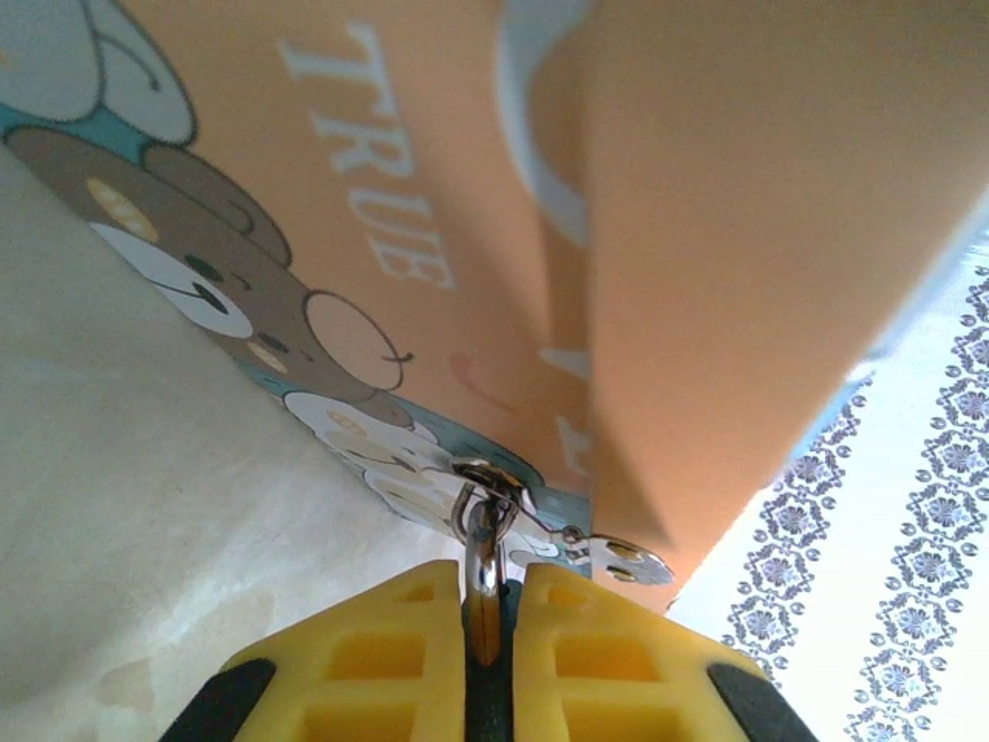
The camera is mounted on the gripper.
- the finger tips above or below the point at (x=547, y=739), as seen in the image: above
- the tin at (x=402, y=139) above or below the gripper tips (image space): above
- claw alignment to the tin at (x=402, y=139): 0.6 centimetres left, 6.8 centimetres up
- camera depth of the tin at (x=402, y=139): 4.3 centimetres
